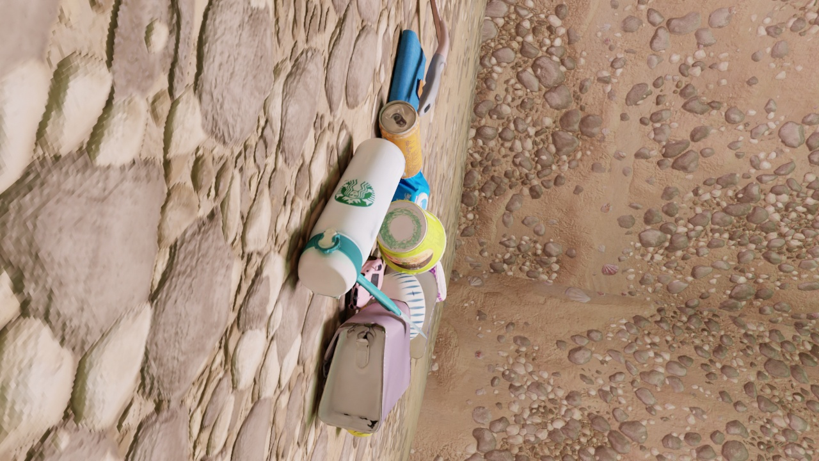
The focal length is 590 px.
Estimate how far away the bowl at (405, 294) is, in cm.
97.6
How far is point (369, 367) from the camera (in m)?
0.781
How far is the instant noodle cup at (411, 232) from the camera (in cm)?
90.1
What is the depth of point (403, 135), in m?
0.866
